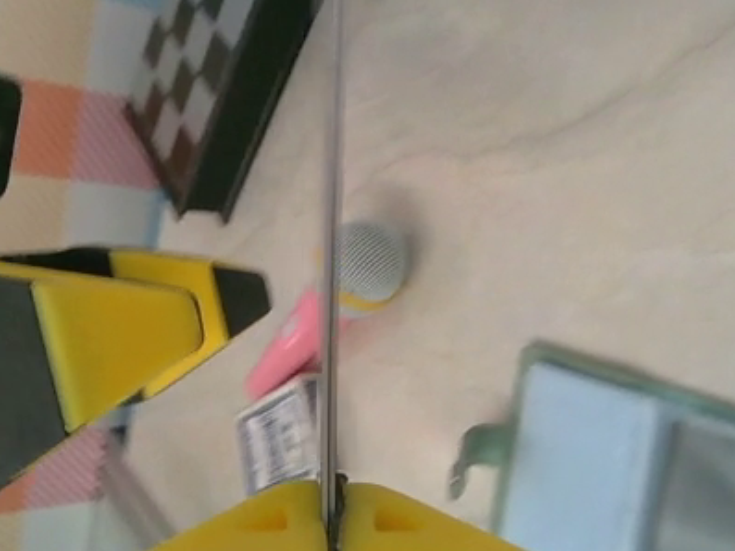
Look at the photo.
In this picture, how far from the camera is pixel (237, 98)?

Roughly 51.5 cm.

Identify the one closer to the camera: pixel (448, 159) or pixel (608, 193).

Pixel (608, 193) is closer to the camera.

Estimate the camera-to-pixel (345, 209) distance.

It's about 46.0 cm away.

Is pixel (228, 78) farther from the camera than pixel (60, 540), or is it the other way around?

The more distant is pixel (60, 540).

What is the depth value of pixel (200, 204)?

Depth: 55.6 cm.

